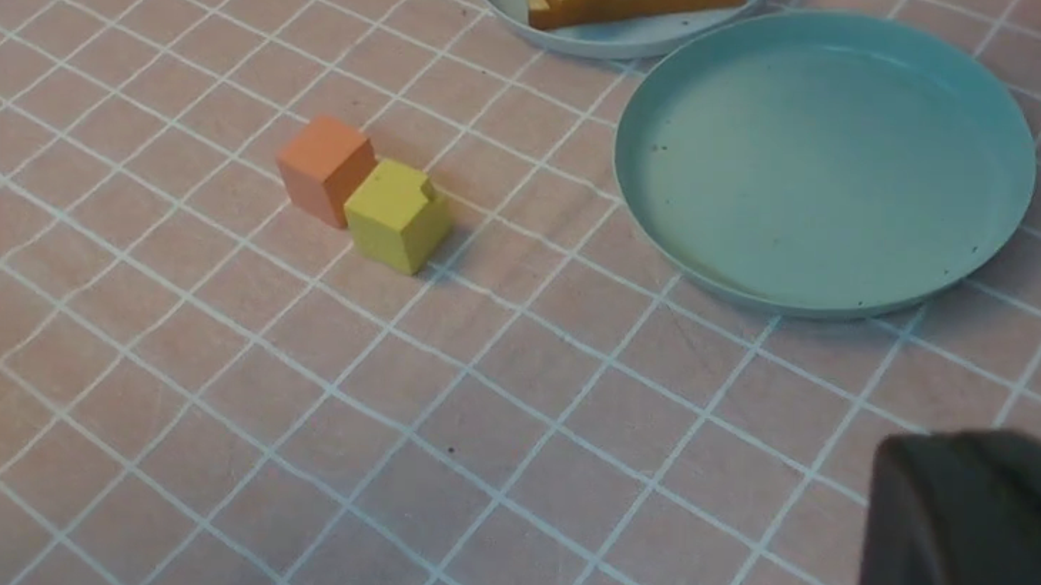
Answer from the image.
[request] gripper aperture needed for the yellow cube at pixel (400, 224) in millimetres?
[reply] ~46 mm
